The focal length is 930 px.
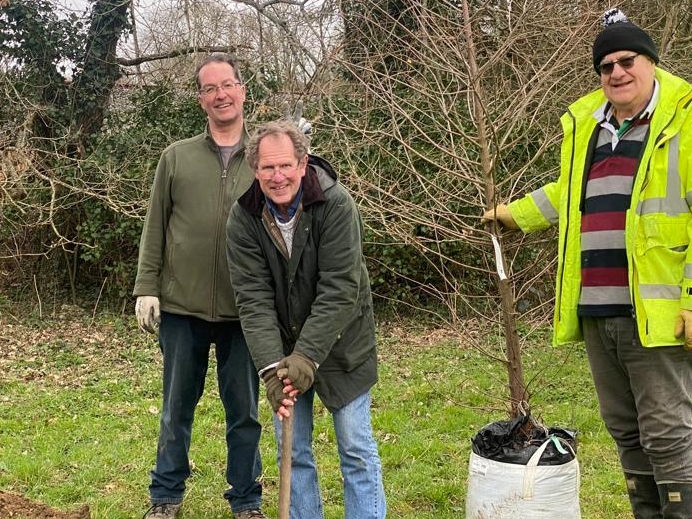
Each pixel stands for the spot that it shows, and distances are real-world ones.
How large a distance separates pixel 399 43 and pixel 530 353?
345 cm

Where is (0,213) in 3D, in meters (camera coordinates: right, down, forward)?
(-3.72, -0.49, 10.17)

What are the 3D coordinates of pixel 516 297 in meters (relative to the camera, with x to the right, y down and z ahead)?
(1.00, 0.22, 5.45)

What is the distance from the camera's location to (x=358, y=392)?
3.82 m

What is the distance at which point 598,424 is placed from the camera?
627cm

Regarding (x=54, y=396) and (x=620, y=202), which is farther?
(x=54, y=396)

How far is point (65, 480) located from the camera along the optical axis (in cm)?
523

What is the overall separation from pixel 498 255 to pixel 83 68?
25.9ft

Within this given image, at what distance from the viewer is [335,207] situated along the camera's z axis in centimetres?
376

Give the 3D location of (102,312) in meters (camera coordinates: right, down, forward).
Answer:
(-2.70, 0.59, 10.40)

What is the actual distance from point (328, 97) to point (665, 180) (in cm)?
611

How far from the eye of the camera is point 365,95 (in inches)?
339

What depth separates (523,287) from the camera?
17.5 ft

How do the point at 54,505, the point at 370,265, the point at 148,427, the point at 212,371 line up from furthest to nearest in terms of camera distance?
1. the point at 370,265
2. the point at 212,371
3. the point at 148,427
4. the point at 54,505

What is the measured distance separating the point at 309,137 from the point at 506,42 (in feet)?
5.80

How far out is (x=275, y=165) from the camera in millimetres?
3619

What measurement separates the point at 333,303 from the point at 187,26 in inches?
295

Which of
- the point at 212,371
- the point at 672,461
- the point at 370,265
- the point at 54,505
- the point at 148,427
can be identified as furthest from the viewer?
the point at 370,265

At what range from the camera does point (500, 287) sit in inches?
171

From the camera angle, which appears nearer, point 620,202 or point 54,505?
point 620,202

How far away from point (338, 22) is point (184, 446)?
21.9 feet

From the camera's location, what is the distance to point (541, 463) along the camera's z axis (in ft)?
13.0
